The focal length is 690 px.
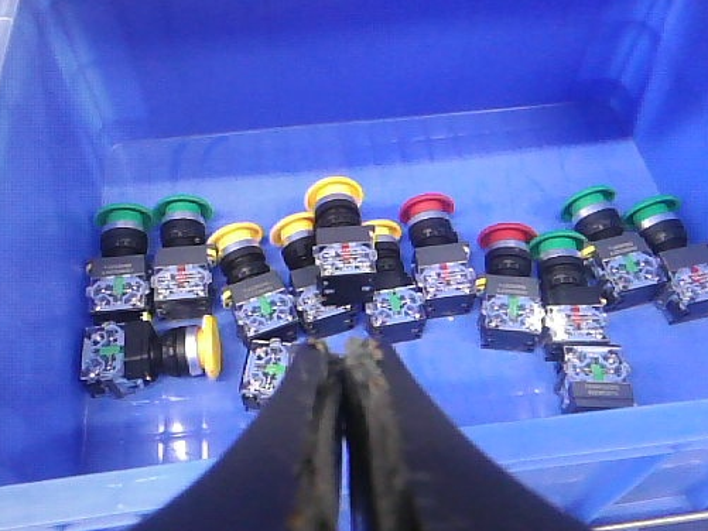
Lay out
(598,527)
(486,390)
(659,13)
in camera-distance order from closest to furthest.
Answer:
1. (598,527)
2. (486,390)
3. (659,13)

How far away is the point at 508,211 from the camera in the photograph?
49.2cm

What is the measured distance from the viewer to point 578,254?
0.442 meters

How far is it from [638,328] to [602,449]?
0.729 ft

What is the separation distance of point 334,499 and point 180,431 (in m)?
0.329

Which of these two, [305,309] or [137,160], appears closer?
[305,309]

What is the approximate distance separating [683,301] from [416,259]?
0.162m

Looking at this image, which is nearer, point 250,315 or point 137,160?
point 250,315

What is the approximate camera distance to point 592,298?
0.423 metres

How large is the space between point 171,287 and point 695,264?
12.61 inches

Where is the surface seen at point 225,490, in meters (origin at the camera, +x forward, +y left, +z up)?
(0.068, 0.012, -0.022)

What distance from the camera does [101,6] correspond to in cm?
41.4

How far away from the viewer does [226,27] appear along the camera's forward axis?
0.440 meters

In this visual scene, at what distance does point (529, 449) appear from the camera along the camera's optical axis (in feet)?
0.799

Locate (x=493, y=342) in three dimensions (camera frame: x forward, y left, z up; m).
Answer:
(0.428, -0.085, -0.047)

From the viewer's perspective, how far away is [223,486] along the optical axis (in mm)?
69

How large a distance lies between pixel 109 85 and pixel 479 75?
262 millimetres

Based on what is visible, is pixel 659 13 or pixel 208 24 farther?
pixel 659 13

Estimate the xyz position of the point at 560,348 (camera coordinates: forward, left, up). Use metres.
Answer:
(0.415, -0.121, -0.048)

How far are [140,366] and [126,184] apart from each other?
158 millimetres

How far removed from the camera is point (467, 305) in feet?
1.437

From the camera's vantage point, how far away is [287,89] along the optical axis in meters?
0.493

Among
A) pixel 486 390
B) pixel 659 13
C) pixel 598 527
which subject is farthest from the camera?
pixel 659 13
